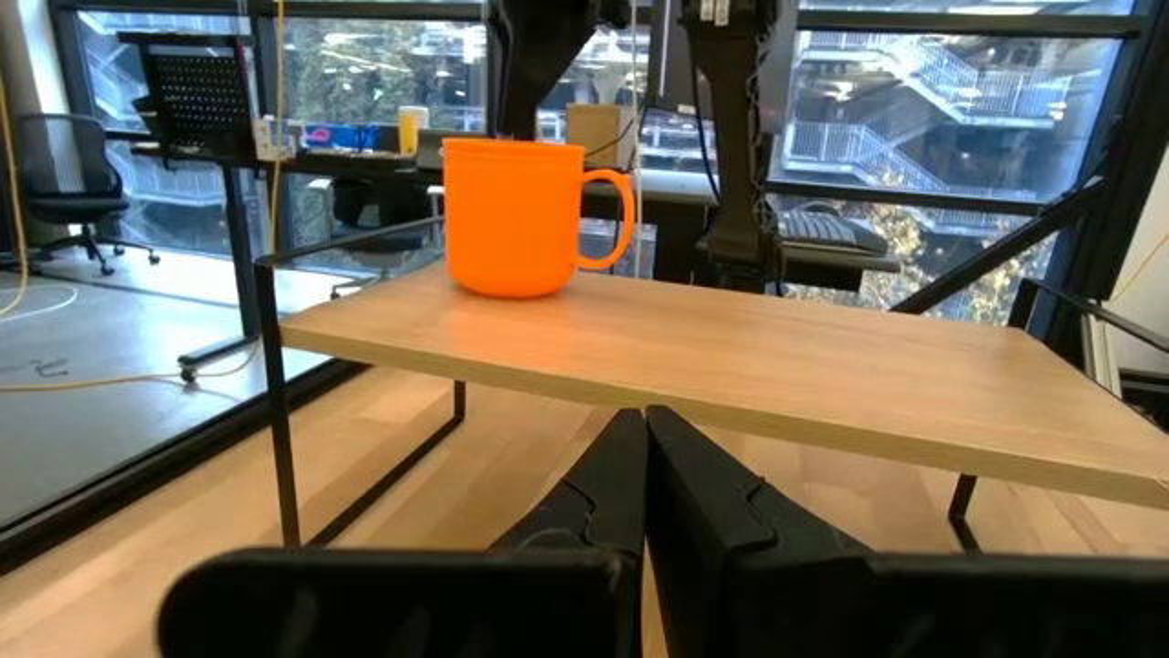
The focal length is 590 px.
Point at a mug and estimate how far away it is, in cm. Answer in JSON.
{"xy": [514, 181], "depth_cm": 33.6}
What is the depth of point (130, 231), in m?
3.680
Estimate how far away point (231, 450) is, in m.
0.446
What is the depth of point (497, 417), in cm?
53.3
